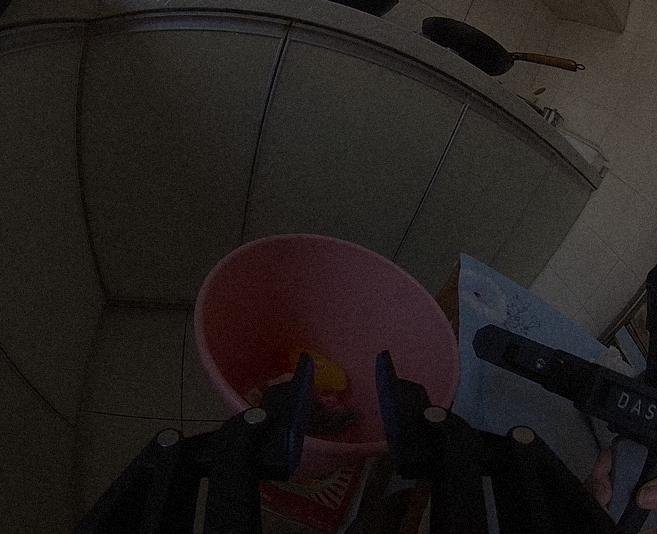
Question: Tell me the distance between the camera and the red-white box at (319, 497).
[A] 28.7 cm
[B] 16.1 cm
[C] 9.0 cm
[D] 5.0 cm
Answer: [A]

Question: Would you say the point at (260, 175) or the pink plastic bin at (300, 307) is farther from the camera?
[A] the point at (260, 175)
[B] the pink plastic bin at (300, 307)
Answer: [A]

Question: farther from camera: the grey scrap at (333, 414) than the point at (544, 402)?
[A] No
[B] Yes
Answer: [B]

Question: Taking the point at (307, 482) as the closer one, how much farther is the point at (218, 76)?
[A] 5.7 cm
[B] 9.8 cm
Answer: [B]

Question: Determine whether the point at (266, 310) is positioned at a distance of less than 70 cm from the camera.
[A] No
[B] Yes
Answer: [B]

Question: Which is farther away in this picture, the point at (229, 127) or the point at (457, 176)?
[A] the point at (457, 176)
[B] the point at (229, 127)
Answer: [A]

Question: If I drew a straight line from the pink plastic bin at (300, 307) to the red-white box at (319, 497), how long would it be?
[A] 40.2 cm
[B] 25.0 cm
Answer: [B]

